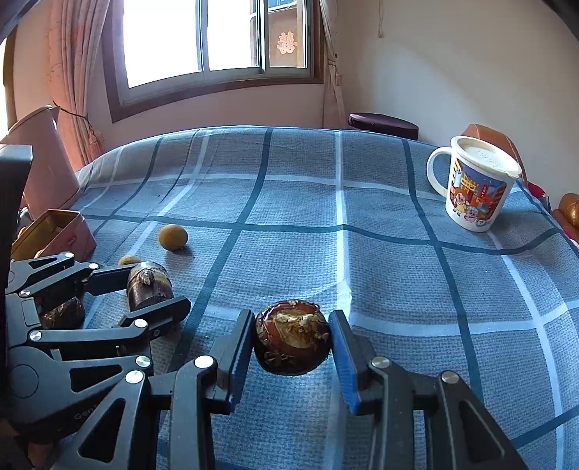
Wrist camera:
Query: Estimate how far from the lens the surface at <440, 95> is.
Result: 158.5 cm
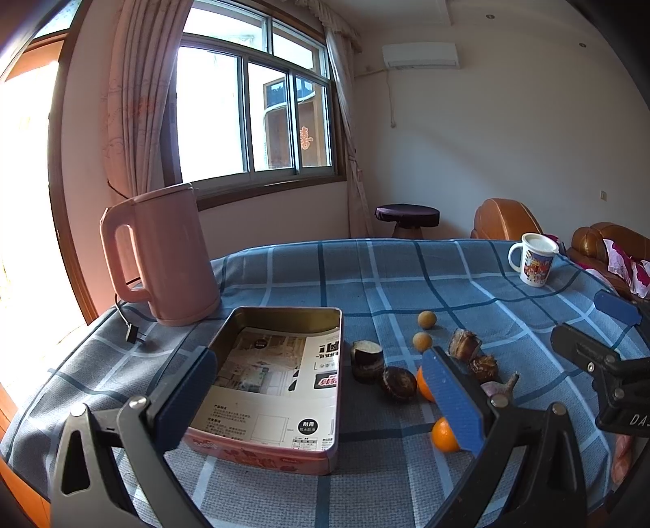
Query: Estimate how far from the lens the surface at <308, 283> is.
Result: 47.7 cm
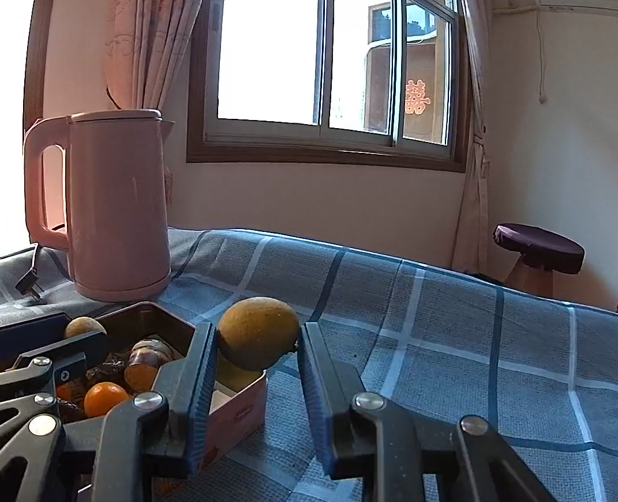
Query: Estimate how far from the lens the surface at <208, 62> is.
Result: 105.3 cm
